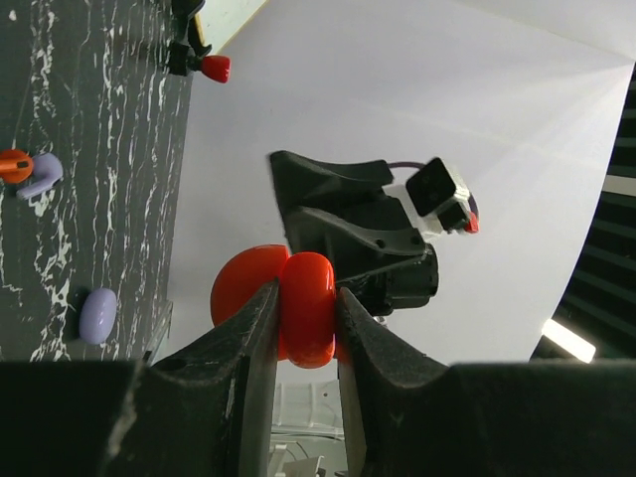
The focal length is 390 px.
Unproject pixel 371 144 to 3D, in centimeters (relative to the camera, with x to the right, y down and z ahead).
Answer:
(12.6, -20.1, 81.1)

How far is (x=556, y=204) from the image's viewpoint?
903mm

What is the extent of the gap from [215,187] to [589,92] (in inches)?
32.98

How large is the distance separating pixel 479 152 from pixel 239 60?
53.5 cm

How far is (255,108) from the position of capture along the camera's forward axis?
764mm

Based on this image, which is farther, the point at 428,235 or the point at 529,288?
the point at 529,288

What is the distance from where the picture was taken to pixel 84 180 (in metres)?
0.30

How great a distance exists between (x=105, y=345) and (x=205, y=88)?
51.5 centimetres

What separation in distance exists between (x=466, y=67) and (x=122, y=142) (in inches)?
27.81

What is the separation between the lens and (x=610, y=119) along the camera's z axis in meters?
0.87

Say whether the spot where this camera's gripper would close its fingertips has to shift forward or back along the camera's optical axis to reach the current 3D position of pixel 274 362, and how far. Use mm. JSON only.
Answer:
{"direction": "back", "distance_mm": 27}

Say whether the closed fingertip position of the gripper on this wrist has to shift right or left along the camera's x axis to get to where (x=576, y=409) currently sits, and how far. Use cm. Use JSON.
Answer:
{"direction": "right", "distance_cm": 2.4}

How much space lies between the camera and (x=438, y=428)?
0.120 ft

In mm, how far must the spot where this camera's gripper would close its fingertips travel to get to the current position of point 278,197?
155

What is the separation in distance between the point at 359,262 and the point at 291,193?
73mm

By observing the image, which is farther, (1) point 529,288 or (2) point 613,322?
(2) point 613,322

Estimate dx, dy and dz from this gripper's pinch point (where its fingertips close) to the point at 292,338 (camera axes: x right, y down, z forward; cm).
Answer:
(-0.4, 1.5, -1.4)

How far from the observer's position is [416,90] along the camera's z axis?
0.80 meters

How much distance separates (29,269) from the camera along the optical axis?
0.763 ft

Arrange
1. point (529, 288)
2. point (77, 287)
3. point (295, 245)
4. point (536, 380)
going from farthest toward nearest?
point (529, 288)
point (77, 287)
point (295, 245)
point (536, 380)

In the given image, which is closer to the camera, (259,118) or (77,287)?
(77,287)

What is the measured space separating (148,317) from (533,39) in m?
0.93

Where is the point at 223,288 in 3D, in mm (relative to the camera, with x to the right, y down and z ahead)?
(-34, 18, 151)

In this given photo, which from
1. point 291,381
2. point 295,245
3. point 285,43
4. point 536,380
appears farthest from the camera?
point 291,381

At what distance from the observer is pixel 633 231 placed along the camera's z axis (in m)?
1.91

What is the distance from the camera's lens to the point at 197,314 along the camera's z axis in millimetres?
877

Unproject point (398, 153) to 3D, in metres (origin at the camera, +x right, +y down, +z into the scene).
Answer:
(0.187, -0.185, 0.823)
